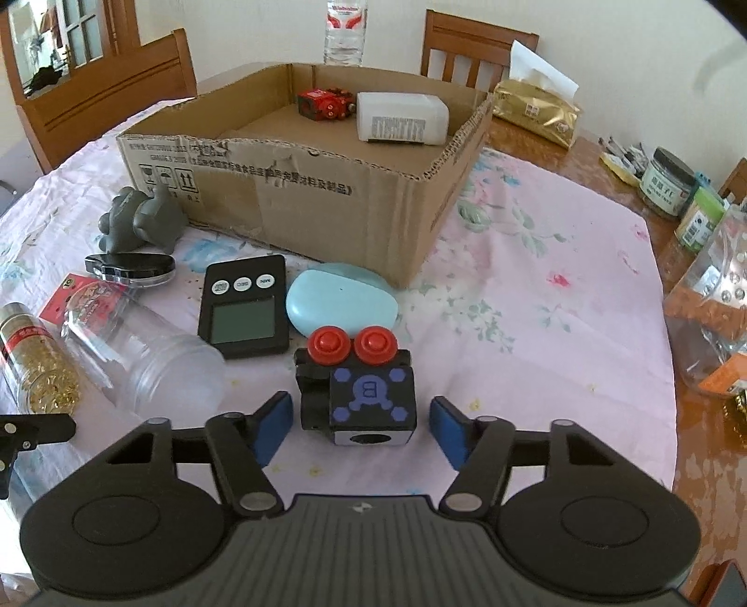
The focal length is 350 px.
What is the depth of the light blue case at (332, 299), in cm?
18.1
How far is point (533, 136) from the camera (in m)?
0.392
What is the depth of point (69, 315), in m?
0.133
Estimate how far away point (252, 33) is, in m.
1.076
